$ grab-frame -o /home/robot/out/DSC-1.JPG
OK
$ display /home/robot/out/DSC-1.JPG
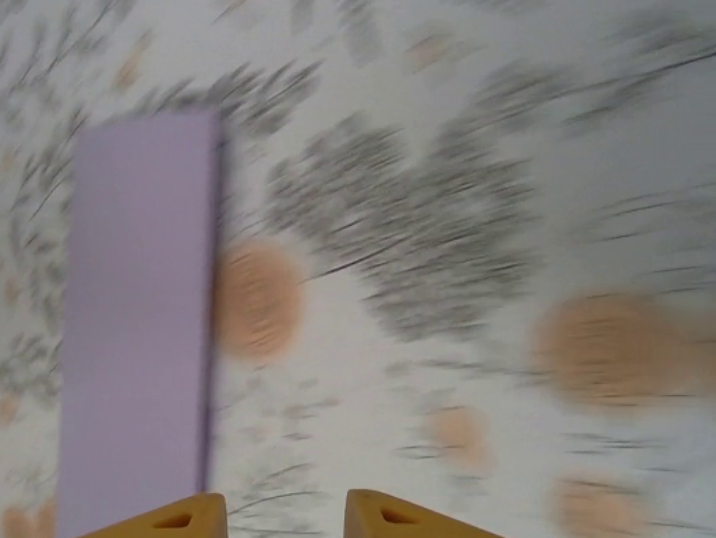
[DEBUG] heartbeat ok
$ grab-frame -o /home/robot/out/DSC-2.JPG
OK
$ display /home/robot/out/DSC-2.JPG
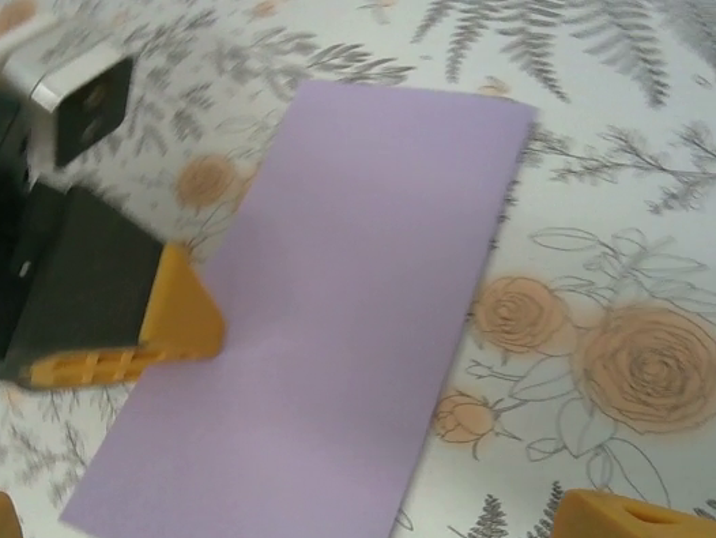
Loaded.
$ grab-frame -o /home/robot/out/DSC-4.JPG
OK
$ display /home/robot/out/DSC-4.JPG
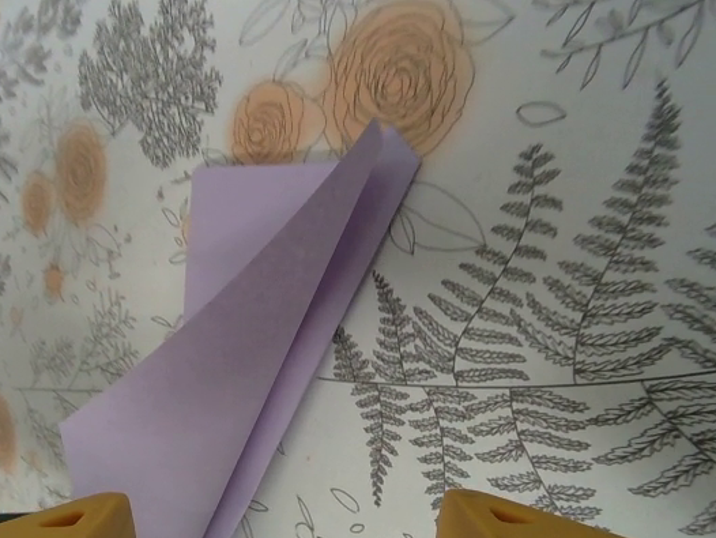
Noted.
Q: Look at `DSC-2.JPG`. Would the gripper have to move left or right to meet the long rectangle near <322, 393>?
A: right
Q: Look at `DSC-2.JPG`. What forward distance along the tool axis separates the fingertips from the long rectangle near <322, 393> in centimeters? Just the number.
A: 9.6
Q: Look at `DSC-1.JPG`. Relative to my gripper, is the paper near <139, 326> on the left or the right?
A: left
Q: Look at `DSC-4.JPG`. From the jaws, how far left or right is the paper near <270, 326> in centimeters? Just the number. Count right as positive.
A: -0.4
